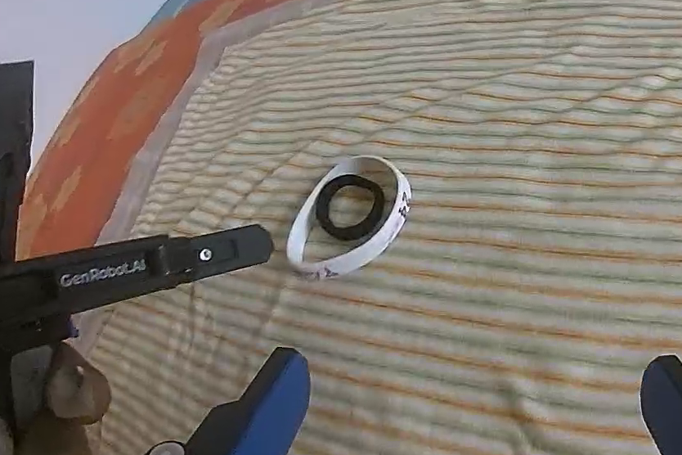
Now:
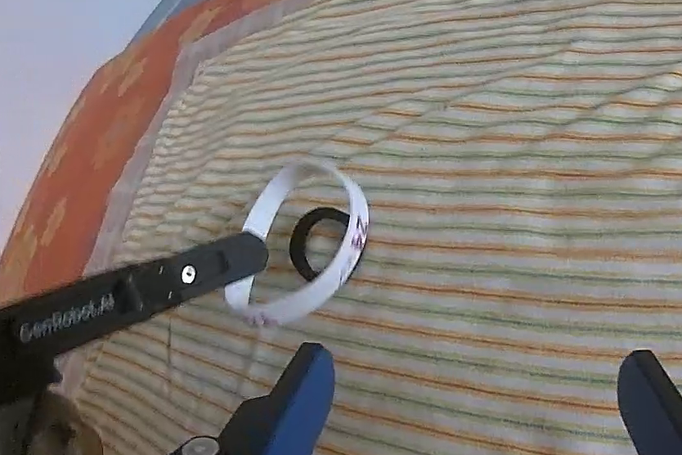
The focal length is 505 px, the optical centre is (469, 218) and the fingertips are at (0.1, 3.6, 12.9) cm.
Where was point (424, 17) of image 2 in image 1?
[443, 18]
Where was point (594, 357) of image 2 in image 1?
[579, 296]
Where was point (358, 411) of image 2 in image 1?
[373, 343]
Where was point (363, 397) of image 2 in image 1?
[378, 331]
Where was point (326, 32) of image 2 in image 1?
[352, 25]
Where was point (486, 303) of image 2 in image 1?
[489, 251]
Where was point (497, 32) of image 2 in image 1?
[507, 34]
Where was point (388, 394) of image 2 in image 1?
[401, 327]
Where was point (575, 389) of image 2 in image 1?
[563, 322]
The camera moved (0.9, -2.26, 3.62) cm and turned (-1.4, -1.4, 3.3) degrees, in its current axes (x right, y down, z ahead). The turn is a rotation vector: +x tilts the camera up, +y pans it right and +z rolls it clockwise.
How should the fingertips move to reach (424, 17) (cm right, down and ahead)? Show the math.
Match in image 1: (443, 18)
Lens distortion: small
Without the rotation = (443, 18) rotated by (1.4, 1.4, -3.3) degrees = (443, 5)
Shift in x = 443 - 424 = 19 px
Pixels from centre = 443 - 469 = -26 px
Depth = (focal length * move right - pixels from centre * move ahead) / shift = (505 * 0.9 - (-26) * 3.62) / 19 = (454.5 - (-94.12)) / 19 = 548.62 / 19 = 28.9 cm
Right of the camera ≈ -2.7 cm
Down from the camera ≈ -12.2 cm
Offset = (right, down, depth) - fingertips = (-2.7, -12.2, 28.9) - (0.1, 3.6, 12.9) = (-2.8, -15.8, 16.0) cm
Between the fingers? no
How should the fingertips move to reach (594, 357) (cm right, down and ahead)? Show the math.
Match in image 1: (579, 296)
Lens distortion: small
Without the rotation = (579, 296) rotated by (1.4, 1.4, -3.3) degrees = (596, 277)
Shift in y = 277 - 357 = -80 px
Pixels from centre = 277 - 218 = 59 px
Depth = (focal length * move down - pixels from centre * move ahead) / shift = (505 * (-2.26) - 59 * 3.62) / (-80) = (-1141.3 - 213.58) / (-80) = -1354.88 / (-80) = 16.9 cm
Right of the camera ≈ 4.4 cm
Down from the camera ≈ 4.9 cm
Offset = (right, down, depth) - fingertips = (4.4, 4.9, 16.9) - (0.1, 3.6, 12.9) = (4.3, 1.3, 4.0) cm
Between the fingers? no
